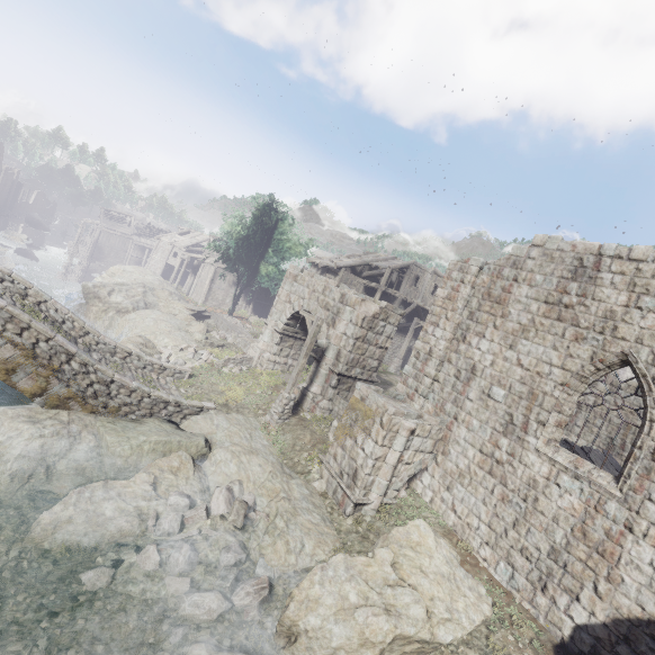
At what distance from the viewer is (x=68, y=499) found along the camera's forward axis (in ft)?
29.9

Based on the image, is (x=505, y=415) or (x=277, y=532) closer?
(x=277, y=532)

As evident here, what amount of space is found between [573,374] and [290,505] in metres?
8.94

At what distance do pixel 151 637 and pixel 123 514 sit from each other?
3.08m

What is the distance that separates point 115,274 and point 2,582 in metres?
38.2

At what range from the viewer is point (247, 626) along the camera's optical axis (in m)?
7.51

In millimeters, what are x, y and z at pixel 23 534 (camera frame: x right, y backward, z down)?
(-7067, -8663, 4811)

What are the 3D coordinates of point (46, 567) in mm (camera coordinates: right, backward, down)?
(-6062, -8047, 5206)

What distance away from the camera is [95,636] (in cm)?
700

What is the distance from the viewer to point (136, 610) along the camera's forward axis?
7.62 metres

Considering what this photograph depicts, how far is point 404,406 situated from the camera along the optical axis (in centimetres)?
1267

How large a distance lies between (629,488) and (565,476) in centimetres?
134

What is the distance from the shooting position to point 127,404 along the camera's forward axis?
1324 centimetres

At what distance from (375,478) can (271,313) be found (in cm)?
1302

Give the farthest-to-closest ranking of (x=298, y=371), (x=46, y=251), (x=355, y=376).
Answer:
(x=46, y=251), (x=355, y=376), (x=298, y=371)

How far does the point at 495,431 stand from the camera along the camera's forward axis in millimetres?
10934

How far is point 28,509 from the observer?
9347mm

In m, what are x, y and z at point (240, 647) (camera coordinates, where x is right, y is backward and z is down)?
(-1.73, -7.31, 6.40)

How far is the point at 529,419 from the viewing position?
33.7 feet

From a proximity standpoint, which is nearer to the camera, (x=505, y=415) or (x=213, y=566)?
(x=213, y=566)

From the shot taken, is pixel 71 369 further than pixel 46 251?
No

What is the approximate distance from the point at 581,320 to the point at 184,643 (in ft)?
39.6

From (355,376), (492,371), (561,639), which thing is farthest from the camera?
(355,376)
